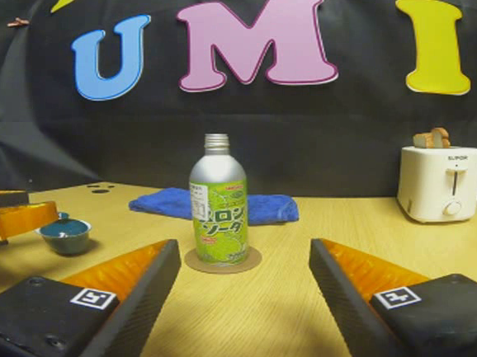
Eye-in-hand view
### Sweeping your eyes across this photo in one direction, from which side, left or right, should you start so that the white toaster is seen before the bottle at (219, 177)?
Right.

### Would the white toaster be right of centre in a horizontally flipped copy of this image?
No.

